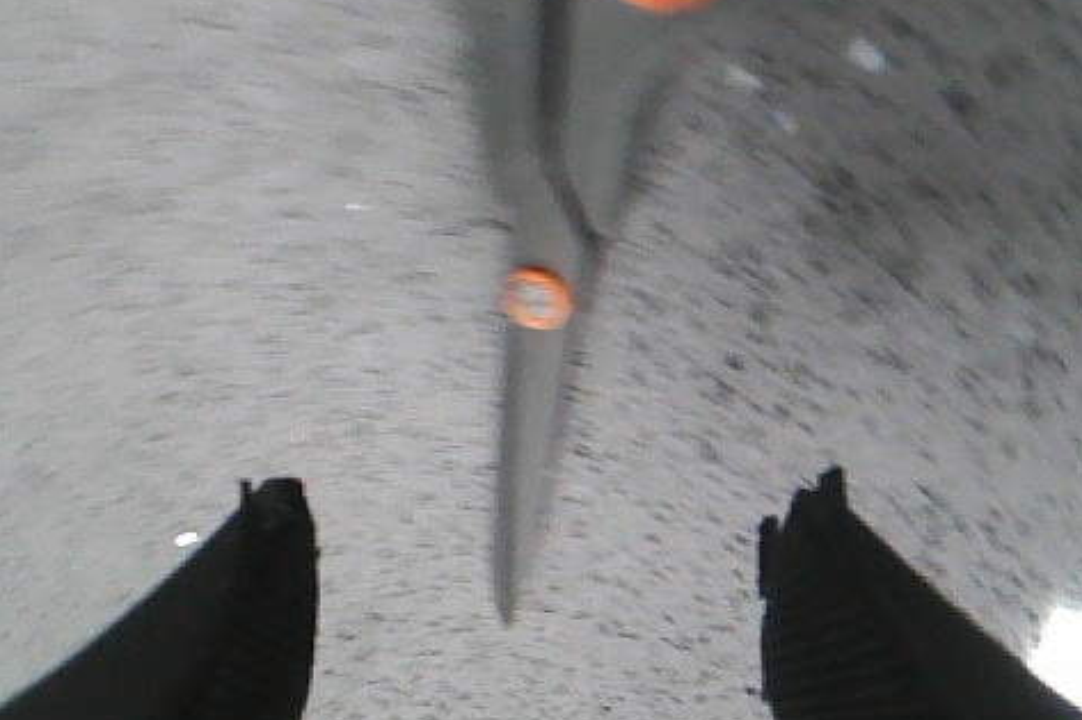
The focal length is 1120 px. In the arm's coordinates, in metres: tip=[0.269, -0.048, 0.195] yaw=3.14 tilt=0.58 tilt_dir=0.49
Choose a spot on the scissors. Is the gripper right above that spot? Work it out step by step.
Scissors: pixel (573, 14)
Going straight down, the gripper lands at: (783, 239)
Error right in the picture ≈ -0.039 m
Error up in the picture ≈ 0.025 m
Picture right, in the arm's axes = (cos(yaw), sin(yaw)) = (cos(3.14), sin(3.14)) = (-1.000, 0.002)
Picture up, in the arm's axes = (-sin(yaw), cos(yaw)) = (-0.002, -1.000)
Move = error right × picture right + error up × picture up = -0.039 × (-1.000, 0.002) + 0.025 × (-0.002, -1.000) = (0.039, -0.025) m
Goal = tip + move = (0.269, -0.048) + (0.039, -0.025) = (0.308, -0.073) m
Length of the move = √(0.039² + (-0.025)²) = 0.046 m
Lined up (within 0.02 m)? 0.046 ≥ 0.02, so no
